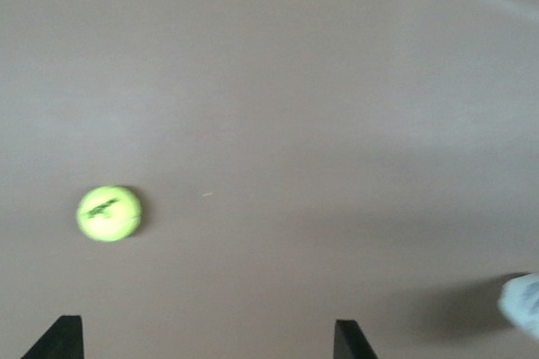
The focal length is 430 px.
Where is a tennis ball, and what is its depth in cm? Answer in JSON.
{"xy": [108, 215], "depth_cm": 50.7}
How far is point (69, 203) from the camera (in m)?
0.568
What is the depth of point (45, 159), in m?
0.563
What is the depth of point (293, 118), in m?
0.547
